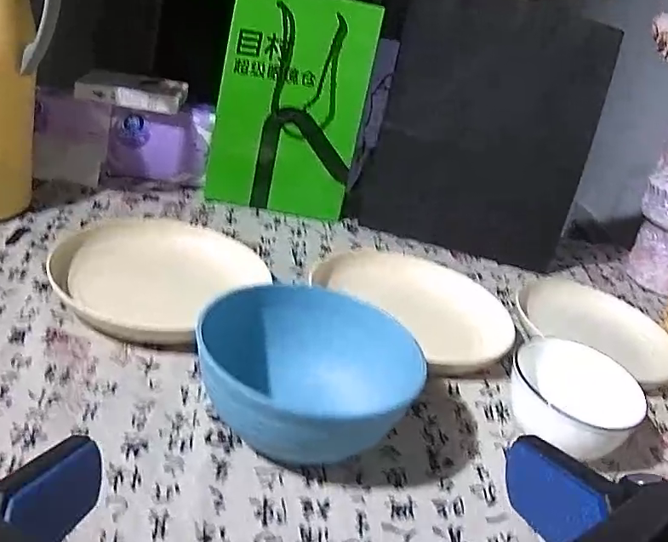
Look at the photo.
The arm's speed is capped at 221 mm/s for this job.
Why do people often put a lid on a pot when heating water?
A lid traps heat, so the water boils sooner.
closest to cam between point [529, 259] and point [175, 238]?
Point [175, 238]
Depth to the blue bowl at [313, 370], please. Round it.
About 19 inches
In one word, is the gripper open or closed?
Open
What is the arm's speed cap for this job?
The arm's speed is capped at 221 mm/s.
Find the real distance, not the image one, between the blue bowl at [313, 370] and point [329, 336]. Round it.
About 1 inch
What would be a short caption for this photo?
Bowls and plates on a patterned tablecloth
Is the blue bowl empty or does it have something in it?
Empty
